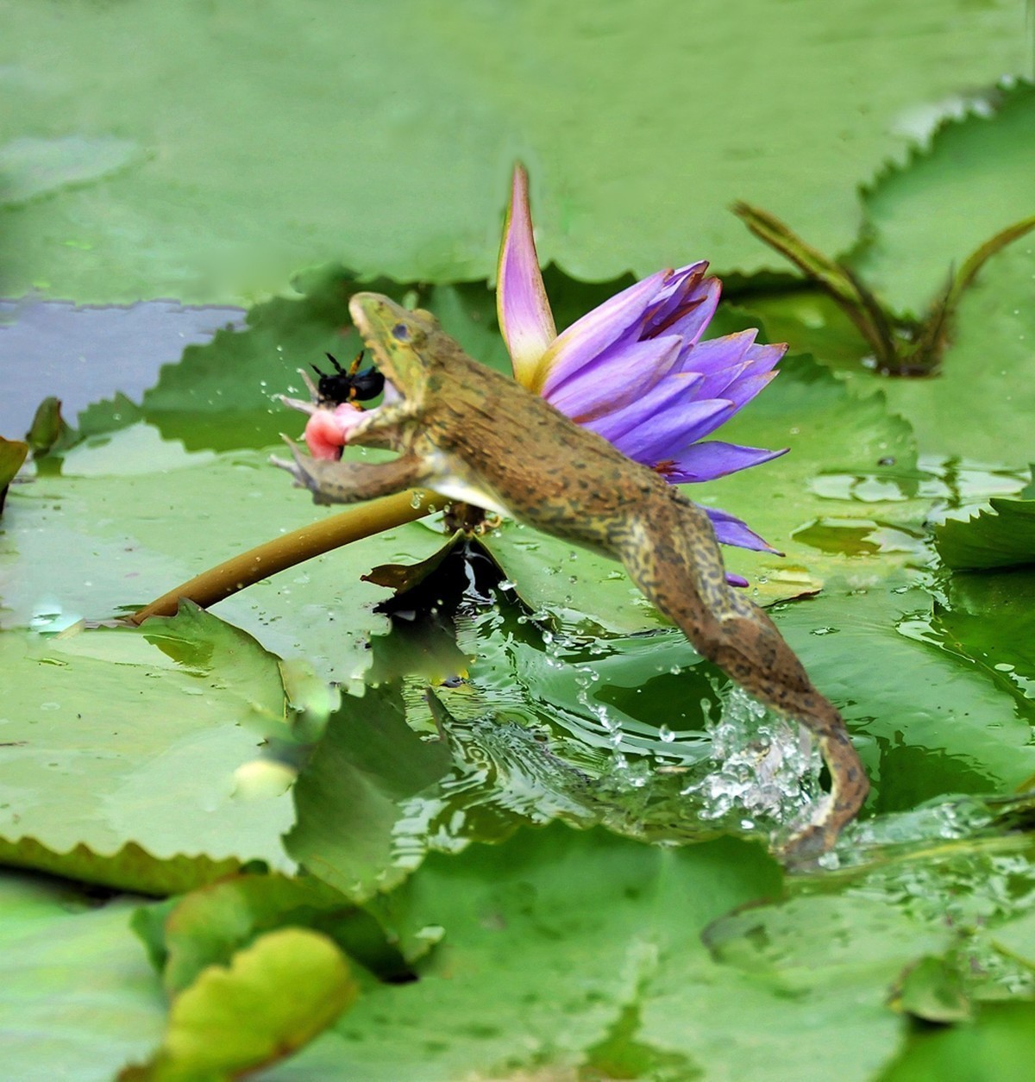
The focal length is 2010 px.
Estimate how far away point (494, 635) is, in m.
0.610
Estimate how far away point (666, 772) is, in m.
0.534
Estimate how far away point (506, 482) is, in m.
0.502
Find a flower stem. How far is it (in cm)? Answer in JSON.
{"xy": [291, 552], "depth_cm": 55.8}
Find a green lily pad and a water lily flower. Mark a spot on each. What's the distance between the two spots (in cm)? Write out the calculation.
Green lily pad: at (251, 917), depth ≈ 43.4 cm
Water lily flower: at (639, 367), depth ≈ 50.9 cm
Offset in the image plane ≈ 15.3 cm
Depth offset = 50.9 - 43.4 = 7.5 cm
Straight-line distance = sqrt(offset in the image plane^2 + depth offset^2) = sqrt(15.3^2 + 7.5^2) = 17.0 cm
